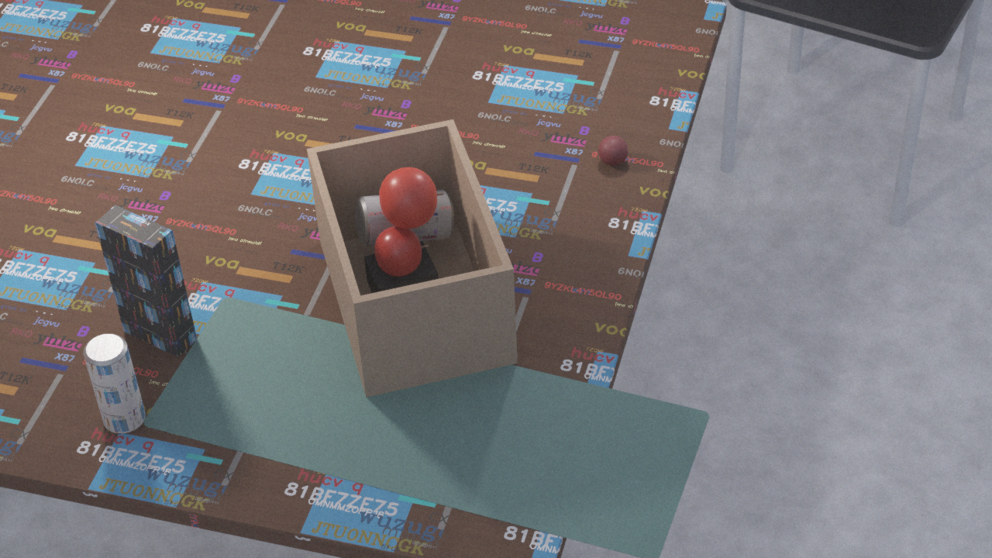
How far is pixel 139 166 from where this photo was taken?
2.584 m

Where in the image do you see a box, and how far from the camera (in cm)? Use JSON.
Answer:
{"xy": [146, 280], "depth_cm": 222.4}

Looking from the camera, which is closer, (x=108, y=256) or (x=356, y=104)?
(x=108, y=256)

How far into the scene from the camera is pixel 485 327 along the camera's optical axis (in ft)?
7.271

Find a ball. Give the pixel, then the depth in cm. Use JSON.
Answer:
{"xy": [613, 150], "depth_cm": 251.6}

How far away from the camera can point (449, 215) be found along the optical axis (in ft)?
7.716

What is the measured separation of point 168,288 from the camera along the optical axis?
2229 mm

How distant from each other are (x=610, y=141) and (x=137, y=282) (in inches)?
27.81

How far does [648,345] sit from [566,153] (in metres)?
0.947

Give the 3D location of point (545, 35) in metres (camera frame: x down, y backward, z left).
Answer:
(-0.382, -2.773, -0.077)

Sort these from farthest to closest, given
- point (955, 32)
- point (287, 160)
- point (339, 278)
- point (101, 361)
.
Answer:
point (955, 32)
point (287, 160)
point (339, 278)
point (101, 361)

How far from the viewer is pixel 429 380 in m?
2.257

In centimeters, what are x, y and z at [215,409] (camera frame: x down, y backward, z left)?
(16.6, -224.1, 35.5)

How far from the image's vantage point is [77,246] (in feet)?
8.090

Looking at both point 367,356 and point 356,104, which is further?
point 356,104

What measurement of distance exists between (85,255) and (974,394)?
1.725 m

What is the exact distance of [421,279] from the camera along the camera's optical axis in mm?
2328

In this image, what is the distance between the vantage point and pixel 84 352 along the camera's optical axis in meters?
2.138

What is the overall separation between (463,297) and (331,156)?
0.308m
